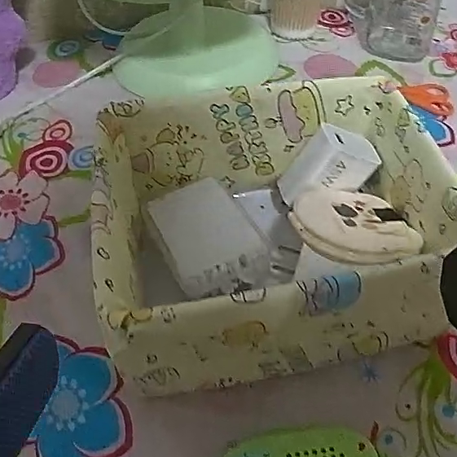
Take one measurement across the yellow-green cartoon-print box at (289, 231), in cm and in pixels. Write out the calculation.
Physical size ≈ 17.6 cm
Edge pixels: (270, 84), (308, 369)
Apparent size = √((308 - 270)² + (369 - 84)²) = 288 px
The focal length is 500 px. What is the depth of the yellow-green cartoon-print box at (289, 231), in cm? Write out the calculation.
Depth = focal length × physical size / apparent size = 500 × 17.6 / 288 = 30.6 cm
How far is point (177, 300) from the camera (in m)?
0.30
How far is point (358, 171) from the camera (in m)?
0.33
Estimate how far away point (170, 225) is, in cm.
30.7
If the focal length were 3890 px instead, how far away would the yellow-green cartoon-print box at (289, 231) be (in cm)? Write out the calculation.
Depth = focal length × physical size / apparent size = 3890 × 17.6 / 288 = 237.7 cm
